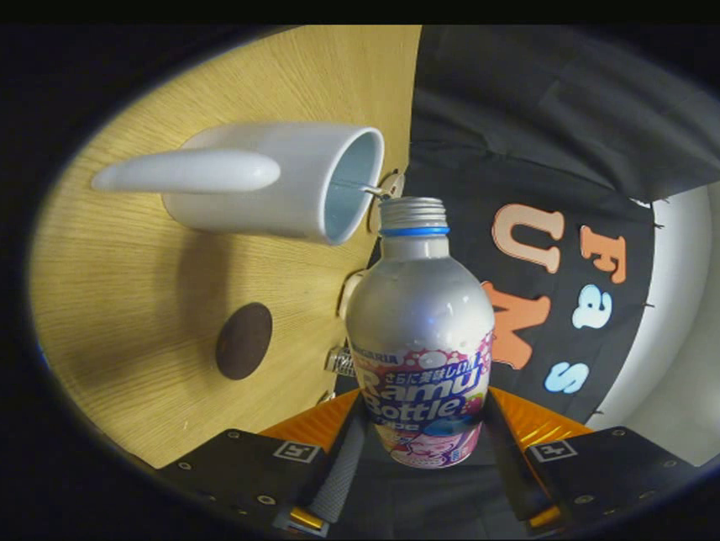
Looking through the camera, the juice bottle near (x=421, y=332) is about 0.087 meters away.
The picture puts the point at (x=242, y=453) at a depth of 0.065 meters.
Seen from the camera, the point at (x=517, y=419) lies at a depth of 0.081 meters.
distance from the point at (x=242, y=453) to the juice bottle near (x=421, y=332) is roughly 0.083 meters
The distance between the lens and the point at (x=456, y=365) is 0.089 meters.
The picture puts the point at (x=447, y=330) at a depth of 0.086 meters.
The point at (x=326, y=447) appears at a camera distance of 0.079 meters.
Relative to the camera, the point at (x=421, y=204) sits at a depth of 0.096 meters.
